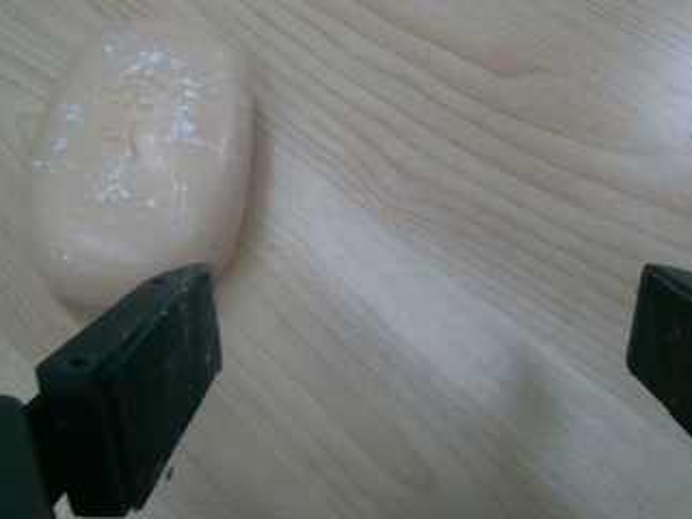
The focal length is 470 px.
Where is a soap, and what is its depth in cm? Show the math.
Location: (139, 167)
Edge pixels: (31, 157), (247, 172)
Span in pixels = √((247 − 31)² + (172 − 157)²) = 217 px
Physical span ≈ 5.4 cm
Depth = focal length × physical span / span in pixels = 470 × 5.4 / 217 = 11.7 cm
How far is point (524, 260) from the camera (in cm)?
13.9
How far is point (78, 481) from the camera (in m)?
0.062
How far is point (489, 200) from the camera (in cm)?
14.6
